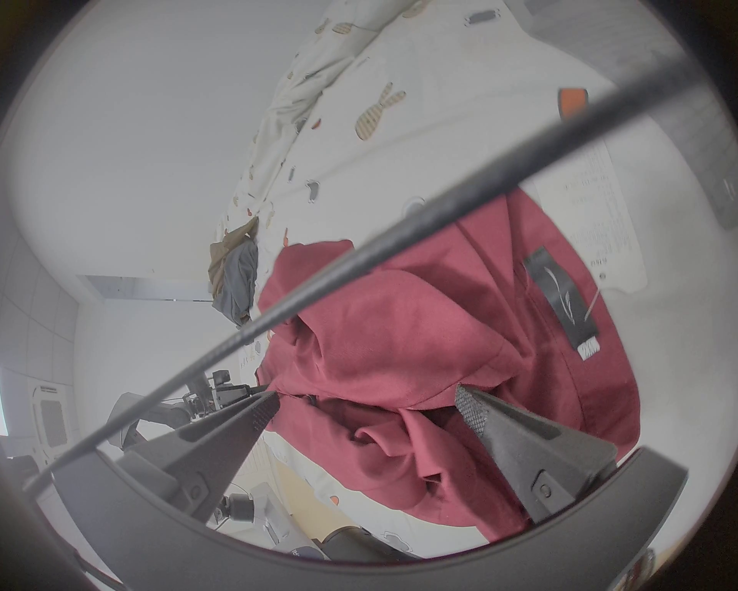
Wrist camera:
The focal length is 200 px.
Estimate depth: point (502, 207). 86 mm
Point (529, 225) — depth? 84 mm
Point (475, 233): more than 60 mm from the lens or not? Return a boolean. true
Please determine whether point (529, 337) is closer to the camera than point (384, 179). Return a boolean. true
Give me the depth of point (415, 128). 150 mm
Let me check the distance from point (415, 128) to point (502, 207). 130 mm
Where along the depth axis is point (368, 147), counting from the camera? 201 mm
